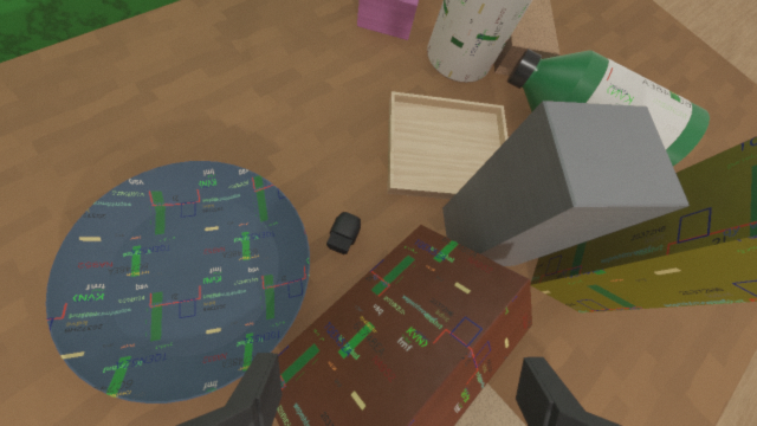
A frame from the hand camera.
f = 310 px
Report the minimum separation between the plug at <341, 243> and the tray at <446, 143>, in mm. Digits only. 36
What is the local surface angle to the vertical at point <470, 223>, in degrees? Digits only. 0
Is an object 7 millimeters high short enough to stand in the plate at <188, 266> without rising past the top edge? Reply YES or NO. YES.
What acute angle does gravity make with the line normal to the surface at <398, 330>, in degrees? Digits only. 40
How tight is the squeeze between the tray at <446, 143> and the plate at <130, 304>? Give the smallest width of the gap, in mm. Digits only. 72
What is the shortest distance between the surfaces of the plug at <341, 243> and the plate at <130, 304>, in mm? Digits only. 12
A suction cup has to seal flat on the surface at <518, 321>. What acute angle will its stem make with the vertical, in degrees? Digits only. 50
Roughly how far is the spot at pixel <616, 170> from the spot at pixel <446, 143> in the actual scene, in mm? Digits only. 160
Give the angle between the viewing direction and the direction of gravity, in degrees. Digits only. 22
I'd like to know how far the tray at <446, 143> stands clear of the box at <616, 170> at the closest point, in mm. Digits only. 4
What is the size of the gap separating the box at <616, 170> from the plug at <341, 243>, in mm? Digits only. 69
